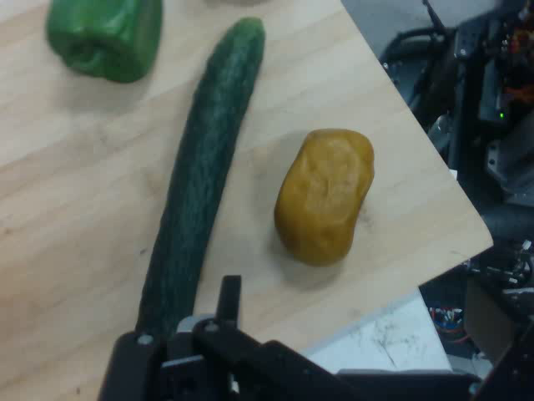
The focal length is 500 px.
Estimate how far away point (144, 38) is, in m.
0.36
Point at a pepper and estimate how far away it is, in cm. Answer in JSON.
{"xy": [104, 33], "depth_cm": 32.9}
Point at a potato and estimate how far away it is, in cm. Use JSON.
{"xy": [325, 195], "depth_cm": 31.0}
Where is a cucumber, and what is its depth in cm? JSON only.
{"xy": [204, 166], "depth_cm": 32.4}
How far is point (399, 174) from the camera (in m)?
0.37
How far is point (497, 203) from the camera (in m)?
0.76
